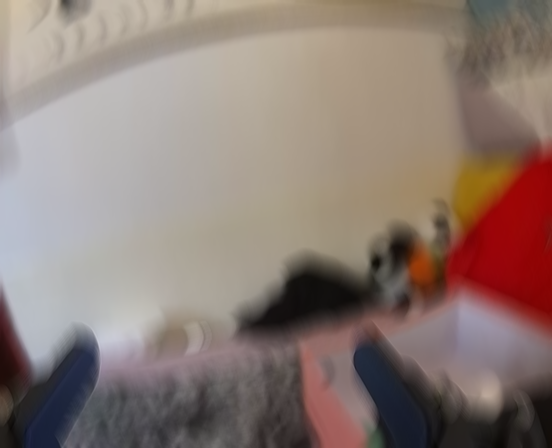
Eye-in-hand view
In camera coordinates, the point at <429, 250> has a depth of 72.6 cm.
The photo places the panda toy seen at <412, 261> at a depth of 68.4 cm.
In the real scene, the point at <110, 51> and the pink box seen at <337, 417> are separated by 103.2 cm, point to point.
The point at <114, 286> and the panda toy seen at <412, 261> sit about 81.1 cm from each other.
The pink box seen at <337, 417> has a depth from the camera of 28.3 cm.
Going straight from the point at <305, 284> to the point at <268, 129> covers 42.9 cm.
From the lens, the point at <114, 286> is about 79.9 cm away.
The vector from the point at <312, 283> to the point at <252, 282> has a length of 16.6 cm.
